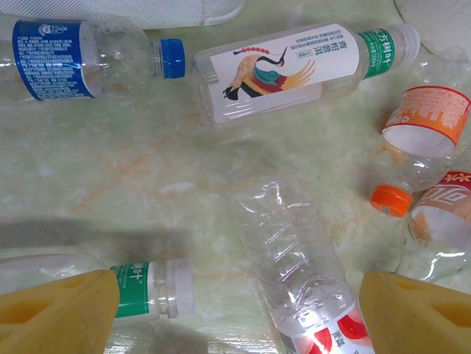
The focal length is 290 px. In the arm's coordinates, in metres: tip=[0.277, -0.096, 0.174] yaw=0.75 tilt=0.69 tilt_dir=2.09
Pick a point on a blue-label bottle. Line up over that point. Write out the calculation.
Blue-label bottle: at (66, 59)
Going straight down, the gripper lands at: (205, 239)
Offset right in the image ≈ -0.103 m
Offset up in the image ≈ 0.123 m
Image right, in the arm's axes = (cos(yaw), sin(yaw)) = (cos(0.75), sin(0.75)) = (0.732, 0.682)
Image up, in the arm's axes = (-sin(yaw), cos(yaw)) = (-0.682, 0.732)
Move = offset right × image right + offset up × image up = -0.103 × (0.732, 0.682) + 0.123 × (-0.682, 0.732) = (-0.159, 0.020) m
New position = tip + move = (0.277, -0.096) + (-0.159, 0.020) = (0.118, -0.076) m
Length of the move = √((-0.159)² + 0.020²) = 0.160 m
Lined up before the move (within 0.02 m)? 0.160 ≥ 0.02, so no
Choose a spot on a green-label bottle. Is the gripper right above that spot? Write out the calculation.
Green-label bottle: at (151, 287)
Going straight down, the gripper lands at: (205, 239)
Offset right in the image ≈ -0.039 m
Offset up in the image ≈ -0.030 m
Image right, in the arm's axes = (cos(yaw), sin(yaw)) = (cos(0.75), sin(0.75)) = (0.732, 0.682)
Image up, in the arm's axes = (-sin(yaw), cos(yaw)) = (-0.682, 0.732)
Move = offset right × image right + offset up × image up = -0.039 × (0.732, 0.682) + (-0.030) × (-0.682, 0.732) = (-0.008, -0.049) m
New position = tip + move = (0.277, -0.096) + (-0.008, -0.049) = (0.269, -0.145) m
Length of the move = √((-0.008)² + (-0.049)²) = 0.050 m
Lined up (within 0.02 m)? 0.050 ≥ 0.02, so no
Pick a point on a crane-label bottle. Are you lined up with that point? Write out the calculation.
Crane-label bottle: at (287, 70)
Going straight down, the gripper lands at: (205, 239)
Offset right in the image ≈ 0.052 m
Offset up in the image ≈ 0.126 m
Image right, in the arm's axes = (cos(yaw), sin(yaw)) = (cos(0.75), sin(0.75)) = (0.732, 0.682)
Image up, in the arm's axes = (-sin(yaw), cos(yaw)) = (-0.682, 0.732)
Move = offset right × image right + offset up × image up = 0.052 × (0.732, 0.682) + 0.126 × (-0.682, 0.732) = (-0.048, 0.128) m
New position = tip + move = (0.277, -0.096) + (-0.048, 0.128) = (0.229, 0.032) m
Length of the move = √((-0.048)² + 0.128²) = 0.137 m
Lined up (within 0.02 m)? 0.137 ≥ 0.02, so no
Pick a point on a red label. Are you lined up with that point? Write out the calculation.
Red label: at (341, 336)
Going straight down, the gripper lands at: (205, 239)
Offset right in the image ≈ 0.092 m
Offset up in the image ≈ -0.063 m
Image right, in the arm's axes = (cos(yaw), sin(yaw)) = (cos(0.75), sin(0.75)) = (0.732, 0.682)
Image up, in the arm's axes = (-sin(yaw), cos(yaw)) = (-0.682, 0.732)
Move = offset right × image right + offset up × image up = 0.092 × (0.732, 0.682) + (-0.063) × (-0.682, 0.732) = (0.110, 0.017) m
New position = tip + move = (0.277, -0.096) + (0.110, 0.017) = (0.387, -0.079) m
Length of the move = √(0.110² + 0.017²) = 0.111 m
Lined up (within 0.02 m)? 0.111 ≥ 0.02, so no
